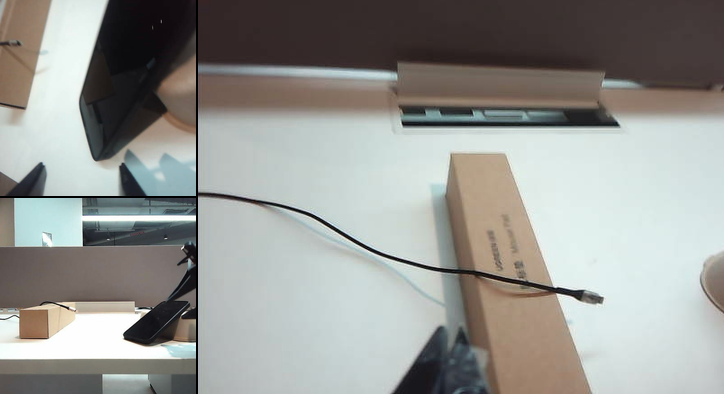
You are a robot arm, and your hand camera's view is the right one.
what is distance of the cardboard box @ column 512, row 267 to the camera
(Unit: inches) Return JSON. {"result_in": 14.0}
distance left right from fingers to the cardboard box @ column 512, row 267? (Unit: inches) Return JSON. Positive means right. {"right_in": 1.0}
